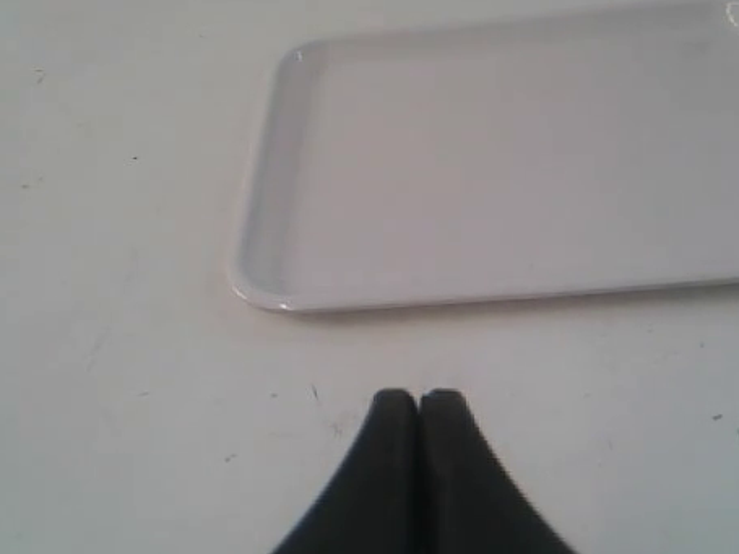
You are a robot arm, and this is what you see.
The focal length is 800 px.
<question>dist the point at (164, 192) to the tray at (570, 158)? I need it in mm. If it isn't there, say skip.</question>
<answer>184 mm</answer>
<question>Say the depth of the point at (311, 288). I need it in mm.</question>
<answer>313 mm</answer>
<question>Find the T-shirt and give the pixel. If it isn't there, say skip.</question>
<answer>skip</answer>
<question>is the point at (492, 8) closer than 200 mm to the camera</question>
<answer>nope</answer>
